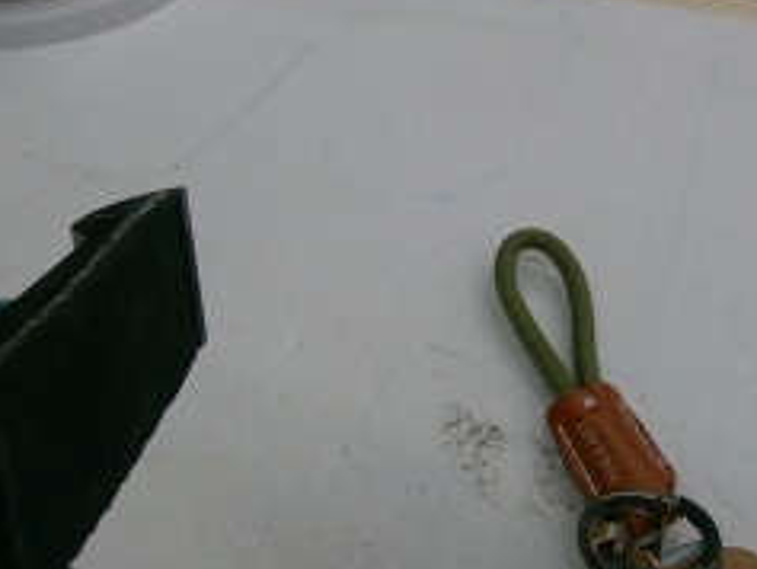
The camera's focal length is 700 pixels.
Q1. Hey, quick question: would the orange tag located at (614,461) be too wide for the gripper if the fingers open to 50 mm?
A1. No

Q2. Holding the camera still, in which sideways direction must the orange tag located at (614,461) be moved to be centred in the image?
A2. Left

